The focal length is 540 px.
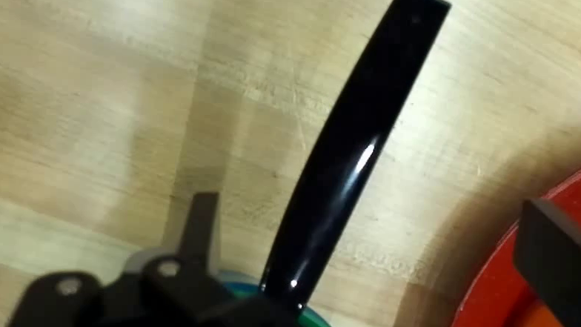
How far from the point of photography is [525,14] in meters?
0.26

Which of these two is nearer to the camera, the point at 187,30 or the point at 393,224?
the point at 187,30

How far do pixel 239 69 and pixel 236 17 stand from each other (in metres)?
0.02

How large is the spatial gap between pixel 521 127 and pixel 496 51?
0.04m

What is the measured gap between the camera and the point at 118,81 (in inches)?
8.74

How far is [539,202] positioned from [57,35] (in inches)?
7.24

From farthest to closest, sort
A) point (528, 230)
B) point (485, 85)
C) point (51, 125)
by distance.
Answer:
1. point (485, 85)
2. point (51, 125)
3. point (528, 230)

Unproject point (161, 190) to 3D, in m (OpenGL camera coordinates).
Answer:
(-0.056, -0.012, -0.233)

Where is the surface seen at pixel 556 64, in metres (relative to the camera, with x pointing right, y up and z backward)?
(0.127, 0.047, -0.265)

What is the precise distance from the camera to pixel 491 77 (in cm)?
25.9

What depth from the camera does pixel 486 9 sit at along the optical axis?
0.828ft

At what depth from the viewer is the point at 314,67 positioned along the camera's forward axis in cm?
23.9

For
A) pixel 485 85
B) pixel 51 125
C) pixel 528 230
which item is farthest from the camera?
pixel 485 85

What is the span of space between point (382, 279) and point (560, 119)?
0.385ft

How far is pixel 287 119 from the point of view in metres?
0.24

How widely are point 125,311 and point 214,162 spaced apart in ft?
0.43

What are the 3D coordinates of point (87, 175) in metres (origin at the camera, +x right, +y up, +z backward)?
(-0.085, -0.005, -0.225)

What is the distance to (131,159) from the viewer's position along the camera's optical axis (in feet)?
0.75

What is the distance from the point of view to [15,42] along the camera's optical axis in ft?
0.69

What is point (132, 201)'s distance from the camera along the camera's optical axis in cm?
23.1

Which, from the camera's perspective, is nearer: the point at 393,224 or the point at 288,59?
the point at 288,59

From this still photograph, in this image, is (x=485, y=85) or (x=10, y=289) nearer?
(x=10, y=289)
